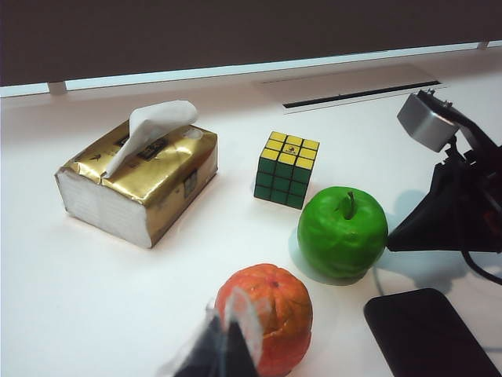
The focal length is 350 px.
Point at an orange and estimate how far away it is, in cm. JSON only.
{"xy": [286, 326], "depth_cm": 22.8}
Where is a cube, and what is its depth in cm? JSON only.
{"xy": [288, 156], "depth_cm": 37.7}
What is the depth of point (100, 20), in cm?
48.7
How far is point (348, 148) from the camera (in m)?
0.509
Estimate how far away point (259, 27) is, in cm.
60.2
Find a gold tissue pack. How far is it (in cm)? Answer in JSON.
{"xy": [135, 204], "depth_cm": 30.6}
